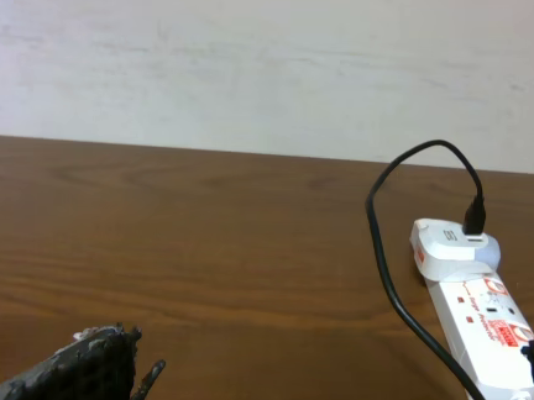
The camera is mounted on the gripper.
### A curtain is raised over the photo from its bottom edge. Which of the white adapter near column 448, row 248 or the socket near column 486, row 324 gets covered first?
The socket

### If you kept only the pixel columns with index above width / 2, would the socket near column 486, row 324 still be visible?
Yes

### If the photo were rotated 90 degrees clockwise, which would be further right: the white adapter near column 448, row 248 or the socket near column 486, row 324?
The white adapter

